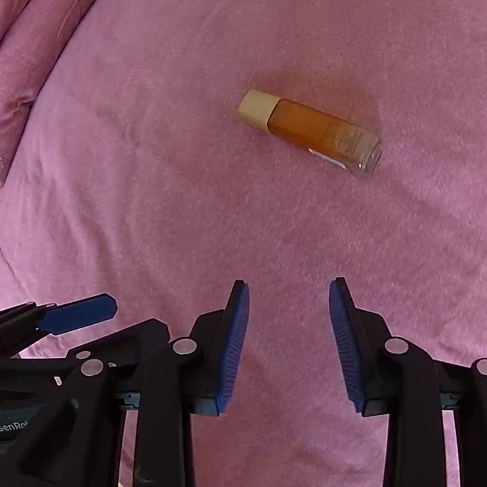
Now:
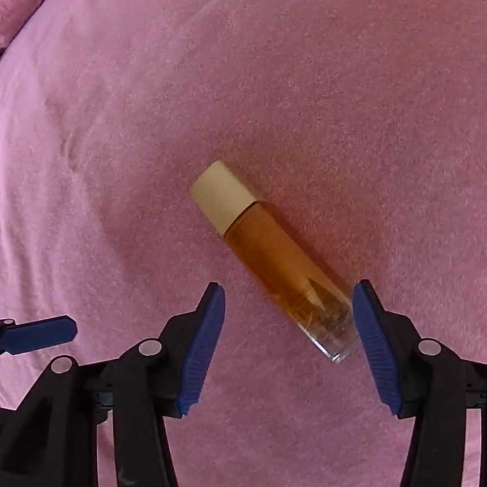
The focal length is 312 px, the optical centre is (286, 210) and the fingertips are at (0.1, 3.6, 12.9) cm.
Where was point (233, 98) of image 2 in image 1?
[248, 59]
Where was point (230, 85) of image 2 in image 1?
[244, 53]
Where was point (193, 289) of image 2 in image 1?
[254, 183]
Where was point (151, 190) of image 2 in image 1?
[207, 131]
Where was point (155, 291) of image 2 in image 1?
[224, 194]
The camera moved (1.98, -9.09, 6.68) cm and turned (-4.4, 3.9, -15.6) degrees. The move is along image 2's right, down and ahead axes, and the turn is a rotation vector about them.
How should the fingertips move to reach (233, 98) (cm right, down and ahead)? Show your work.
Match in image 1: (248, 59)
Lens distortion: too large to triangulate
Depth by eye ~ 16.6 cm
Right of the camera ~ -3.0 cm
Down from the camera ~ -6.3 cm
From the fingertips = (right, down, depth) - fingertips = (-3.0, -6.3, 16.6) - (0.1, 3.6, 12.9) = (-3.1, -9.9, 3.7) cm
Would the fingertips close on that exact spot? no
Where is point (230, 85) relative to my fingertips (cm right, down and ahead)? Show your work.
Match in image 1: (244, 53)
Lens distortion: too large to triangulate
Depth by eye ~ 16.7 cm
Right of the camera ~ -3.2 cm
Down from the camera ~ -7.1 cm
From the fingertips = (right, down, depth) - fingertips = (-3.2, -7.1, 16.7) - (0.1, 3.6, 12.9) = (-3.3, -10.7, 3.8) cm
Would the fingertips close on that exact spot? no
